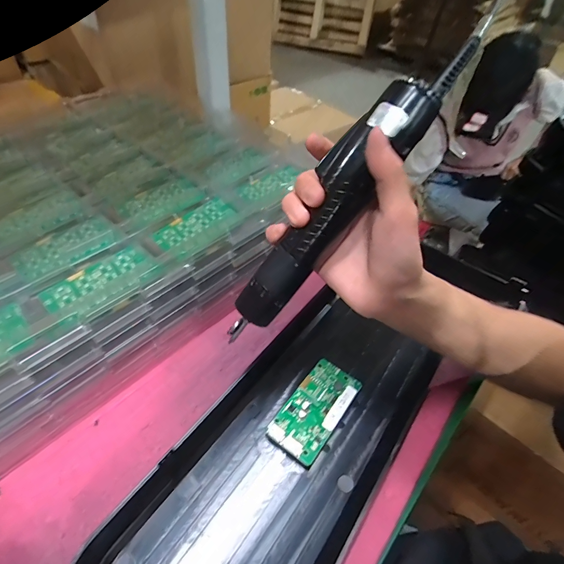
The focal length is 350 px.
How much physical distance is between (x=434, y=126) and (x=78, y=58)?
3.621ft

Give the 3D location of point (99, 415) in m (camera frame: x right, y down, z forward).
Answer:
(-0.165, 0.121, 0.320)

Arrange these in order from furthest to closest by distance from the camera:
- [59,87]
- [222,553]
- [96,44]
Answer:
[59,87], [96,44], [222,553]

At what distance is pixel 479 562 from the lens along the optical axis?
357 millimetres

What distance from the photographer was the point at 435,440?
32.5 centimetres

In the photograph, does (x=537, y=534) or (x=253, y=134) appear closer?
(x=537, y=534)

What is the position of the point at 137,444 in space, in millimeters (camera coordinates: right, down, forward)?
(-125, 140, 305)

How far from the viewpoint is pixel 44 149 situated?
0.471 metres

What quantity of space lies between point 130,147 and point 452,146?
1.184 meters

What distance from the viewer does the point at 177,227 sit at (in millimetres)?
382

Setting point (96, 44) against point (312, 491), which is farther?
point (96, 44)

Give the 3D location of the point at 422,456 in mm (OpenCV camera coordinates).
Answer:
(125, 156, 314)

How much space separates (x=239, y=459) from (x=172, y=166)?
355 mm

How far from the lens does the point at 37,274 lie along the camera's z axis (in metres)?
0.332

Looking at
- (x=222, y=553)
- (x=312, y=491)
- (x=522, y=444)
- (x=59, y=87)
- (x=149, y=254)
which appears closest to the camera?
(x=222, y=553)

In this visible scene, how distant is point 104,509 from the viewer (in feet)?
0.904

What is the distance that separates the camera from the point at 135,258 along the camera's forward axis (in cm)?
34.3

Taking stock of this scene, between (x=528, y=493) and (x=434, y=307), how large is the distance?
603 mm

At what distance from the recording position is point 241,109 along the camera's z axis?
131.0 cm

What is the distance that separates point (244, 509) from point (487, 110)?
3.533 ft

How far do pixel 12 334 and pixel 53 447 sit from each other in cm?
10.3

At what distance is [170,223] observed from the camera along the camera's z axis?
38.3cm

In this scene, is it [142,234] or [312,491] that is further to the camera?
[142,234]
